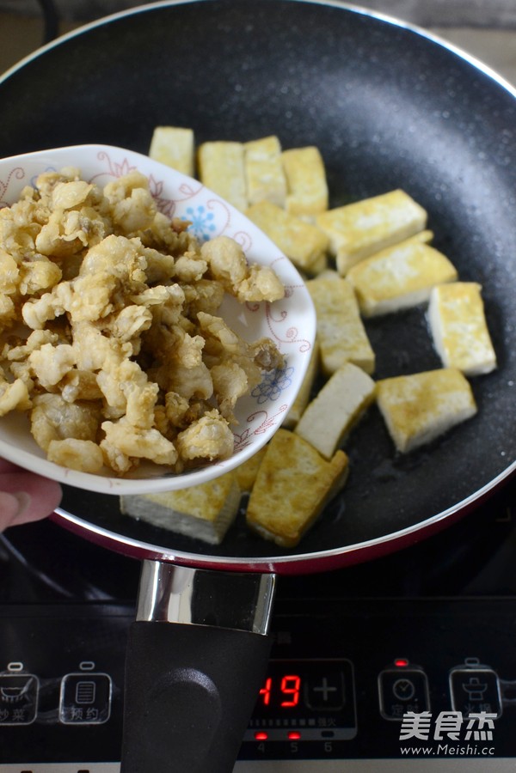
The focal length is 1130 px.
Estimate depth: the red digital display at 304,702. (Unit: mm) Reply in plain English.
The camera is separated from the red digital display at 304,702 by 514 mm.
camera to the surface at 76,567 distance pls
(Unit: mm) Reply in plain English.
The estimated depth of the surface at 76,567 from the camera is 557 mm.
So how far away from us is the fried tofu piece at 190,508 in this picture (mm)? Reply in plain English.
In camera coordinates, the fried tofu piece at 190,508 has a depth of 546 mm.
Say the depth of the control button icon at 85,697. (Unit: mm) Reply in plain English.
The scene depth at the control button icon at 85,697 is 514 mm.
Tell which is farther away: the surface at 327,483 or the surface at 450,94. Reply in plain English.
Of the pair the surface at 327,483 and the surface at 450,94, the one farther out is the surface at 450,94.
